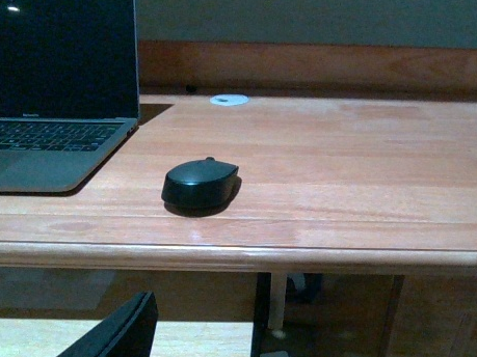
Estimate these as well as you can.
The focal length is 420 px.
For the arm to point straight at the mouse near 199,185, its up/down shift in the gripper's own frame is 3.4 in down.
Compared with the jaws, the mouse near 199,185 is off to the left.
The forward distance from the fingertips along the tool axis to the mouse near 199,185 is 9.3 in.
